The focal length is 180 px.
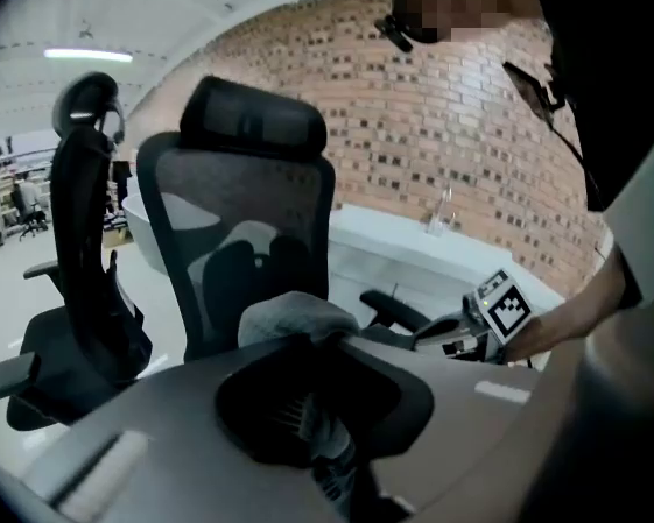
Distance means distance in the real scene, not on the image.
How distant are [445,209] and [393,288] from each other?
23.27 inches

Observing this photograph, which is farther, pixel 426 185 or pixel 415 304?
pixel 426 185

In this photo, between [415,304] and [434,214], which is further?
[434,214]

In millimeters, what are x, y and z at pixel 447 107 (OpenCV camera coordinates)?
(648, -789, 631)

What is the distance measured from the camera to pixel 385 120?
30.59 inches

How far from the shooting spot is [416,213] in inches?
35.38

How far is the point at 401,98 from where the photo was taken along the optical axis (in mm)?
696

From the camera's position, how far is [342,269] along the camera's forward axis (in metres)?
0.656

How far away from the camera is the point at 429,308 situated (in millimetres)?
594

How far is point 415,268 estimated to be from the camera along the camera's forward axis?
0.554 metres

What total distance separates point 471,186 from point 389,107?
610mm

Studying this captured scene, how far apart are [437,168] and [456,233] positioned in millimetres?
363

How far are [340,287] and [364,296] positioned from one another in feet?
0.613

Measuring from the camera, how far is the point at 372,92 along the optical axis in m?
0.733

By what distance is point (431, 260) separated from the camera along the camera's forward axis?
0.521 metres

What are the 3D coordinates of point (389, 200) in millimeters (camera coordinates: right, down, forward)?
(358, -338, 931)

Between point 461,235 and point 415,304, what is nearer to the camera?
point 415,304
